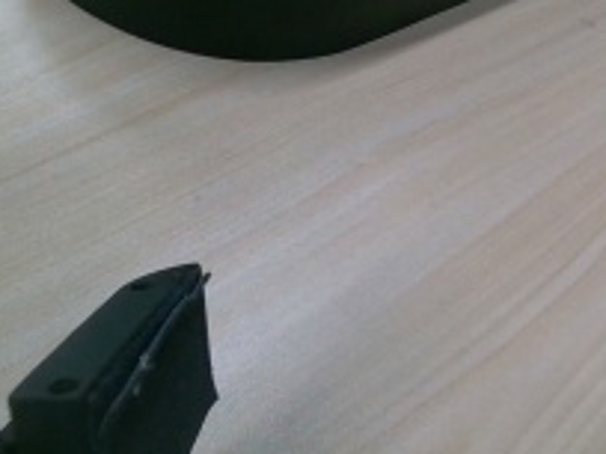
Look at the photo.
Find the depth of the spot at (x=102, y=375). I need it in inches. 2.7
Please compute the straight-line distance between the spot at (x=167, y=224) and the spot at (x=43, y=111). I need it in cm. 4.8
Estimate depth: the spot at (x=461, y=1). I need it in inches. 9.3
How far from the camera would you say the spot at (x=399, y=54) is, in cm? 21.8
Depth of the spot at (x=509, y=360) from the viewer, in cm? 16.3
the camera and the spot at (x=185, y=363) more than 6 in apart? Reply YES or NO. NO
